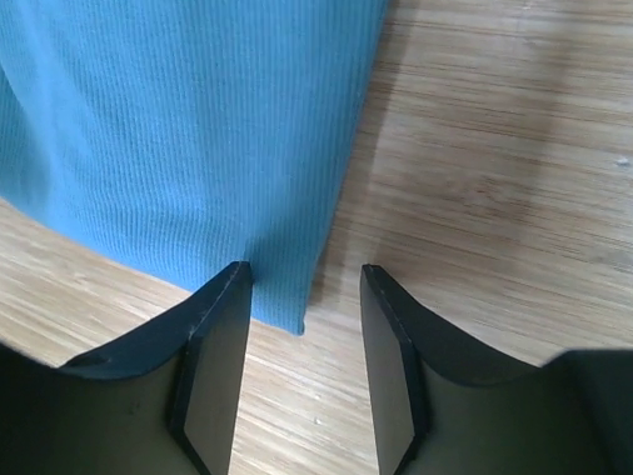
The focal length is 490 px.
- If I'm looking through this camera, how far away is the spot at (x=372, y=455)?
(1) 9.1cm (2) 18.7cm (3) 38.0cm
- (2)
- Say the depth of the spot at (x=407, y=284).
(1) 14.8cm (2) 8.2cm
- (1)
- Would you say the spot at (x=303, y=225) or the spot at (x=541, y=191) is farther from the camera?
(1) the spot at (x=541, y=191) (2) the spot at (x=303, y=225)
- (2)
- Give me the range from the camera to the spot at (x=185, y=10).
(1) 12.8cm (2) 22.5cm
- (1)
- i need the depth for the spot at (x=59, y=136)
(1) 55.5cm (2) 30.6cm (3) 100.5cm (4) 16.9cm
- (4)
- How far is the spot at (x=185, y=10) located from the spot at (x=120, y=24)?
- 2.5cm.
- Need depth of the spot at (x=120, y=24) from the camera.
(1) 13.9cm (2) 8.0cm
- (1)
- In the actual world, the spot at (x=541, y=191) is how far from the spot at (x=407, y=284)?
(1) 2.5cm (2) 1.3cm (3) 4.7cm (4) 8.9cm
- (3)
